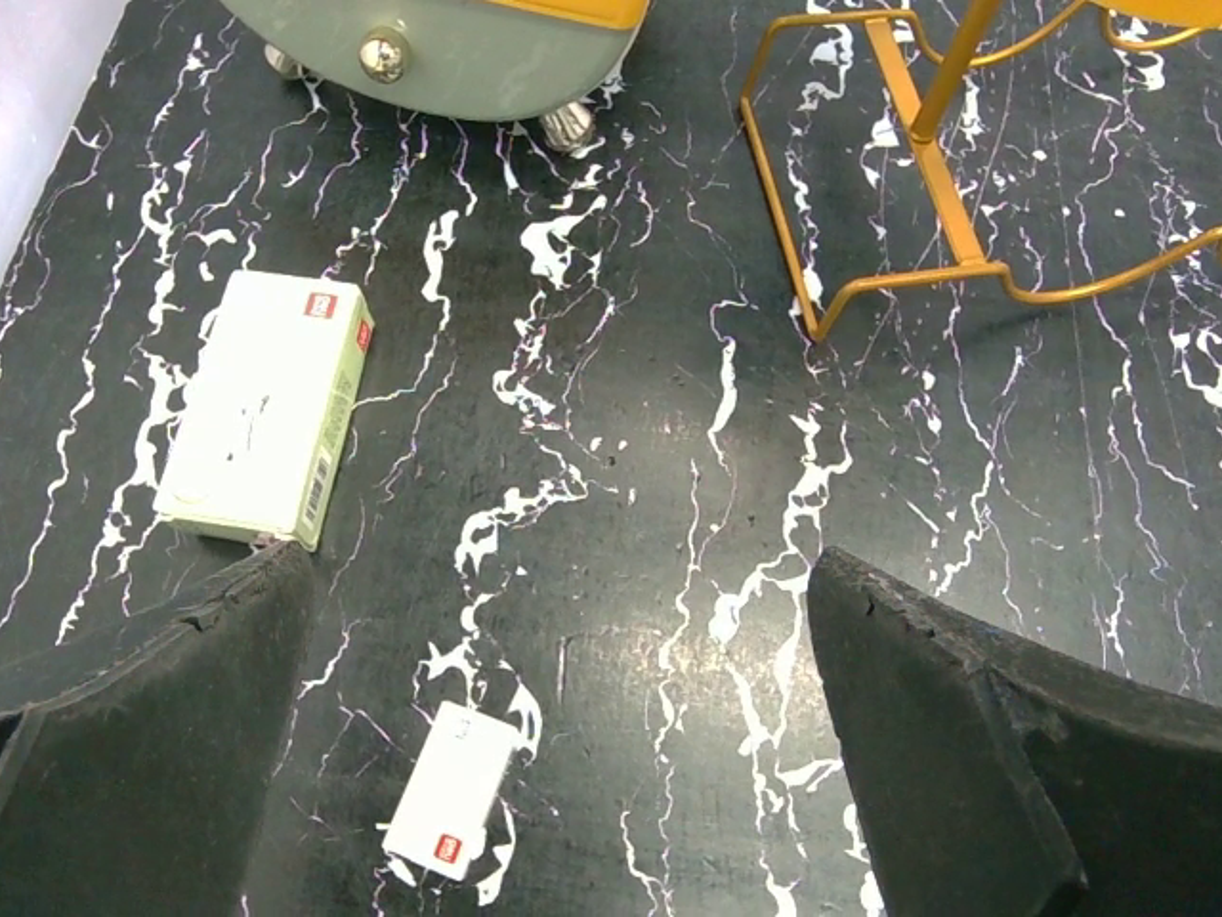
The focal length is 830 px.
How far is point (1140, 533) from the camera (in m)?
0.346
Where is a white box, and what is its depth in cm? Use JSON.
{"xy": [268, 396], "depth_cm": 32.9}
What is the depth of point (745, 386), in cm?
37.1
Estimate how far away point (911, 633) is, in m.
0.105
